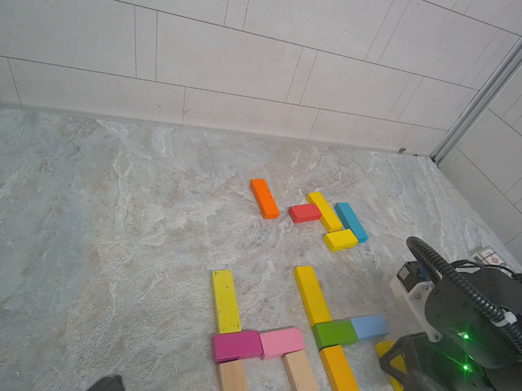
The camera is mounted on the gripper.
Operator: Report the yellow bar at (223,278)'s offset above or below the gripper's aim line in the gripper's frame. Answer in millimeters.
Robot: down by 178 millimeters
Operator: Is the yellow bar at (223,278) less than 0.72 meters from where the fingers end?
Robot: yes
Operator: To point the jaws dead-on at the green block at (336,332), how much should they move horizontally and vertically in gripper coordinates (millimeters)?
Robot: right by 99 millimeters and down by 238 millimeters
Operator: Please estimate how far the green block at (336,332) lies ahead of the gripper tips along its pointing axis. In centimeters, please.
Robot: 24.3 centimeters
